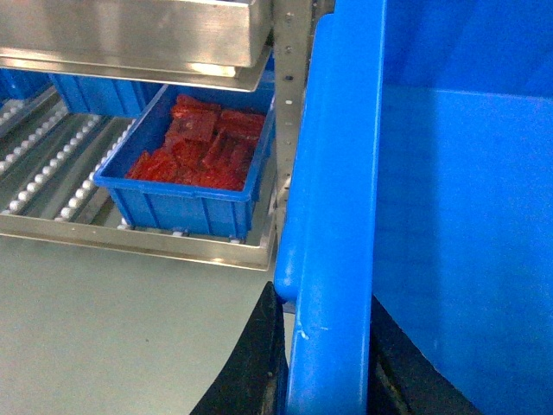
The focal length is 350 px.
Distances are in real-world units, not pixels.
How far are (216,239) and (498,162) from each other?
2.280ft

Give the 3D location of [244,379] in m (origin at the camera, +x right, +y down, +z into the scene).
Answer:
(-0.008, 0.032, 0.067)

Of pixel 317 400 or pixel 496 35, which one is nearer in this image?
pixel 317 400

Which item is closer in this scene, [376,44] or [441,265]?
[376,44]

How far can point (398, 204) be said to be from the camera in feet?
0.829

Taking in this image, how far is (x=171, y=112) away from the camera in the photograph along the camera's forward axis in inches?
39.04

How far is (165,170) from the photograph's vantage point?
0.884 meters

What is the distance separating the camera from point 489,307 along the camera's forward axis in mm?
223

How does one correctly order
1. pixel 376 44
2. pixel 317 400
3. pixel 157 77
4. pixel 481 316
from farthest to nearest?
pixel 157 77
pixel 481 316
pixel 376 44
pixel 317 400

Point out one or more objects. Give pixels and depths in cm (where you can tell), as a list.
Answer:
- roller shelf (60, 173)
- smaller blue box (174, 208): 82.2 cm

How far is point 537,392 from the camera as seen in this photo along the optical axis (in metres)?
0.206

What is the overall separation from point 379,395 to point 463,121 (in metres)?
0.255

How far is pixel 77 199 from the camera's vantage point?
0.934 meters

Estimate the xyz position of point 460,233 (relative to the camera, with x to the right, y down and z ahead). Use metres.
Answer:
(0.123, 0.013, 0.242)

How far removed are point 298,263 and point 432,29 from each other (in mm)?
235

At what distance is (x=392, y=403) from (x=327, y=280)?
2.8cm

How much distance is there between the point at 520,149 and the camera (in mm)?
262

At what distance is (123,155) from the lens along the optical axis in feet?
2.821
